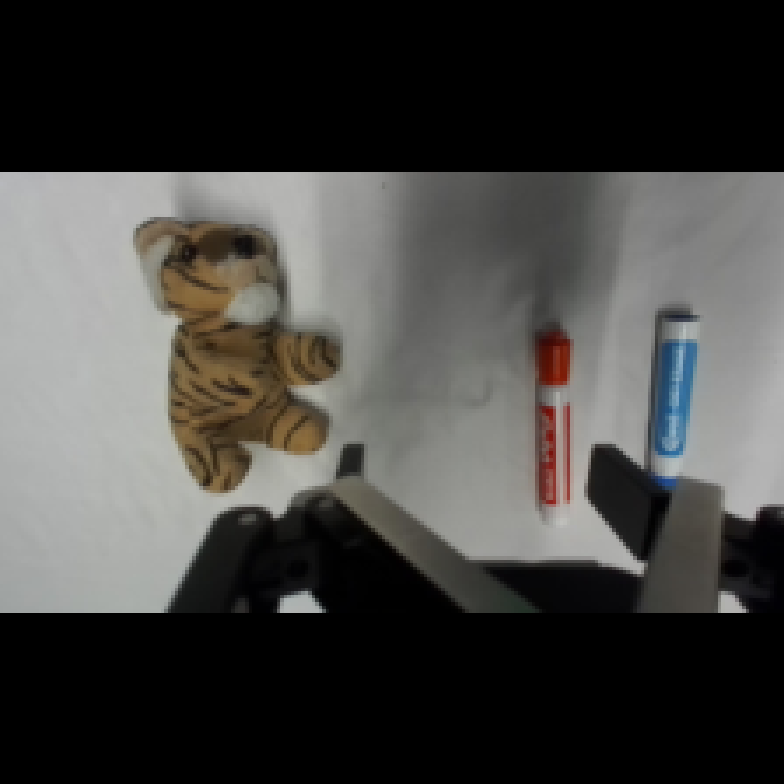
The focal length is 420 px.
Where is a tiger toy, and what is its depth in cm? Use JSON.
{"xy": [232, 372], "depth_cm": 20.2}
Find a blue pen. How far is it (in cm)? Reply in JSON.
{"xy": [680, 337], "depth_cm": 23.5}
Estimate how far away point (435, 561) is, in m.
0.08
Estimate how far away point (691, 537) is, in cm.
8.9
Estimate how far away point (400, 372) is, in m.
0.27
